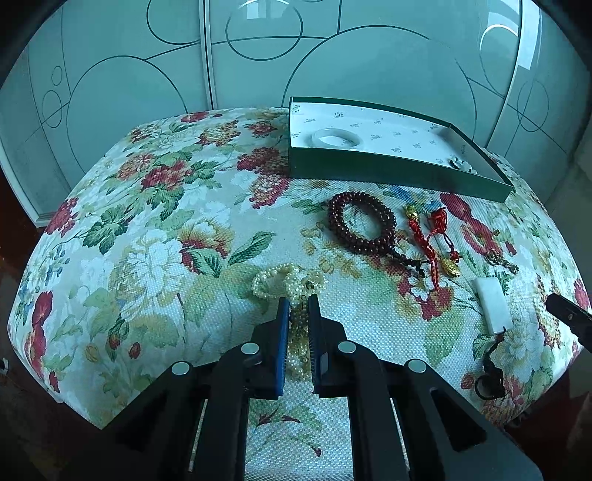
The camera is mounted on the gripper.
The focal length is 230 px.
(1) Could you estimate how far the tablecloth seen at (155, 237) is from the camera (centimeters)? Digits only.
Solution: 17.3
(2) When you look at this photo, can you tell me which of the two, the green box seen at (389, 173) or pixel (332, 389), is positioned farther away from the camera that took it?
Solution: green box seen at (389, 173)
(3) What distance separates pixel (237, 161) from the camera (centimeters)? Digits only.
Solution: 24.5
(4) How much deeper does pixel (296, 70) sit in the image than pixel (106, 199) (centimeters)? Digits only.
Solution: 14.6
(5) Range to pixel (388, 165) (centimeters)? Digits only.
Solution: 20.9
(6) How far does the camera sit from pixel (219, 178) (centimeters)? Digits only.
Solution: 22.3
